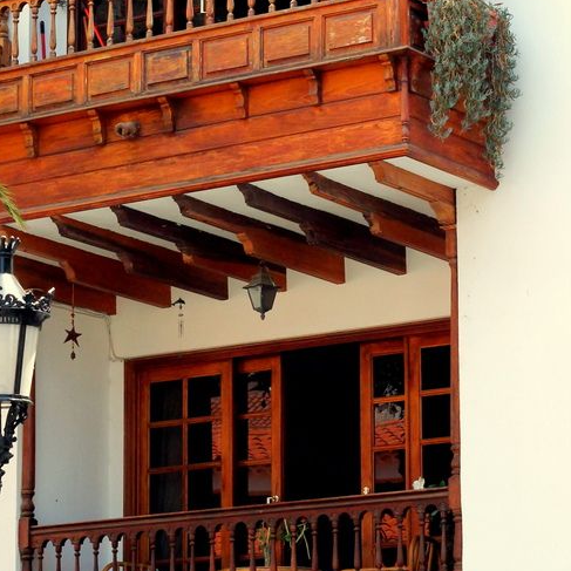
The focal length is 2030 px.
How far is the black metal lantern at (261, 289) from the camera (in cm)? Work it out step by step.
Edge pixels: (260, 266), (263, 320)
Physical span ≈ 38.1 cm
Span in pixels = √((263 - 260)² + (320 - 266)²) = 54 px
Distance from the camera = focal length × physical span / span in pixels = 2030 × 38.1 / 54 = 1432.3 cm
